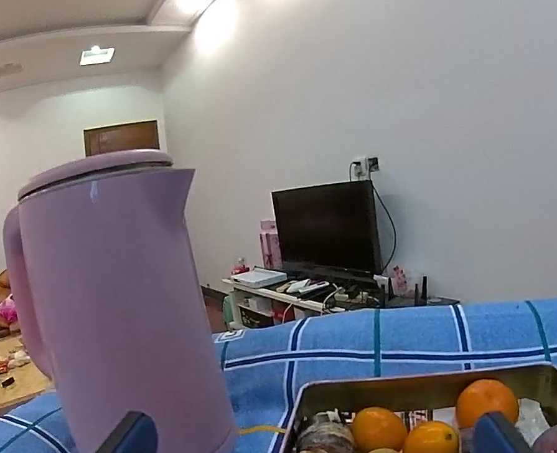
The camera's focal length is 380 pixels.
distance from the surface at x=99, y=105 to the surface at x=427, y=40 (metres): 3.8
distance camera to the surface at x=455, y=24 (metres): 1.3
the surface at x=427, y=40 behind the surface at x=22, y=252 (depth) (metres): 1.2
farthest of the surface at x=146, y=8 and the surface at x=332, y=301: surface at x=146, y=8
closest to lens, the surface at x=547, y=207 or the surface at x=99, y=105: surface at x=547, y=207
